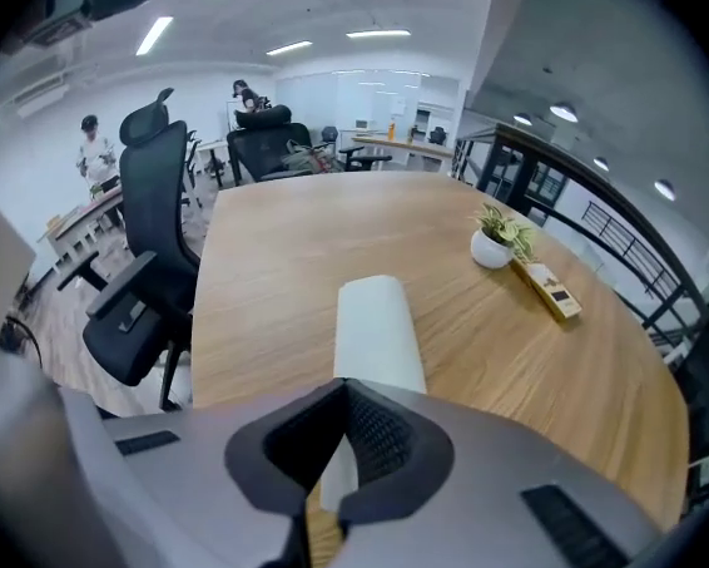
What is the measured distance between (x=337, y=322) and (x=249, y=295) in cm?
9.7

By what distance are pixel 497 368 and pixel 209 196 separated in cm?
408.0

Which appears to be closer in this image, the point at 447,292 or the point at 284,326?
the point at 284,326

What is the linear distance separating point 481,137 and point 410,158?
14.647 feet

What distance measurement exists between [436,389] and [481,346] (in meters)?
0.067

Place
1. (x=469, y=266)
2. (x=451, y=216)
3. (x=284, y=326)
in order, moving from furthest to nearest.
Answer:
(x=451, y=216)
(x=469, y=266)
(x=284, y=326)

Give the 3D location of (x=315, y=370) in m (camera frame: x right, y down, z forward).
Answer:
(-0.030, 0.065, 0.134)

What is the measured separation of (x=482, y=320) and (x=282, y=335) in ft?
0.653

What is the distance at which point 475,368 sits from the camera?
141 mm

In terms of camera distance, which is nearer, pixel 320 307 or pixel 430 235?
pixel 320 307

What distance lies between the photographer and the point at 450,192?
0.485 m

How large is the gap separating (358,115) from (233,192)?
4.998 m

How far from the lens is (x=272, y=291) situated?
18.4 centimetres

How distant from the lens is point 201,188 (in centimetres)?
307.1

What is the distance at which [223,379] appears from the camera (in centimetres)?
11.9

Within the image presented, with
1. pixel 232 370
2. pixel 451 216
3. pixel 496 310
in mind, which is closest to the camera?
pixel 232 370

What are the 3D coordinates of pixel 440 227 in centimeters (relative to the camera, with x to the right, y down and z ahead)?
(15.2, -10.0, 31.3)

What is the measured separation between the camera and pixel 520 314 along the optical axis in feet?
0.613

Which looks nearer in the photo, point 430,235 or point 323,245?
point 323,245

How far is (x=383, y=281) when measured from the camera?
0.168 m

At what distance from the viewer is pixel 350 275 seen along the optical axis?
0.210m

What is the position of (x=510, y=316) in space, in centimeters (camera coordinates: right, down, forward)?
(18.1, 3.7, 18.3)

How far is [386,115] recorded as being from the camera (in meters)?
3.514
